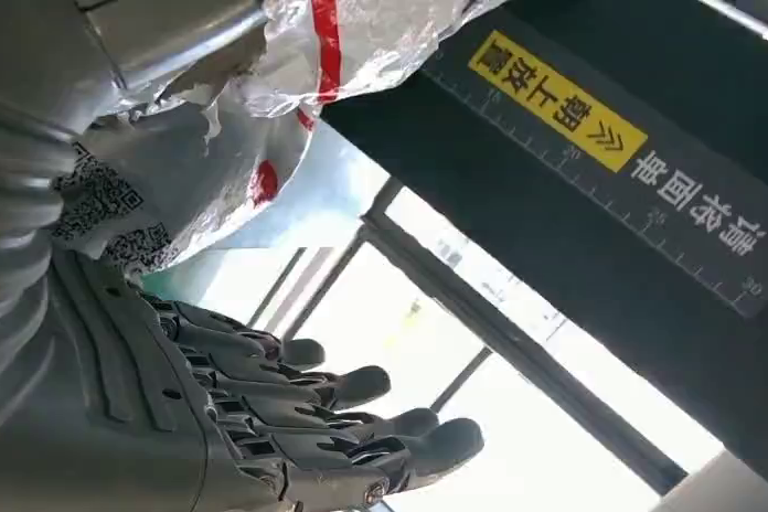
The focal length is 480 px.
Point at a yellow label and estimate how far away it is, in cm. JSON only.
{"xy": [524, 77], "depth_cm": 20.4}
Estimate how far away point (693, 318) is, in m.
0.19
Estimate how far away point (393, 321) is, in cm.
293.0
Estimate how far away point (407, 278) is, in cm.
290.5
